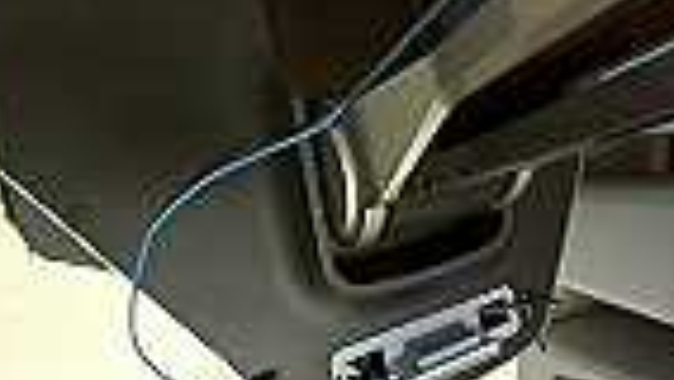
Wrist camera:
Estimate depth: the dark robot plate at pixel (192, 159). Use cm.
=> 35.6
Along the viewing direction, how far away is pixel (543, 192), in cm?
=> 50.2
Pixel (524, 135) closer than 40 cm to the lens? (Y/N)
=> Y.
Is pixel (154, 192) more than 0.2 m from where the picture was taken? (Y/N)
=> Y.
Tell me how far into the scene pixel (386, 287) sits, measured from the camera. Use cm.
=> 38.4
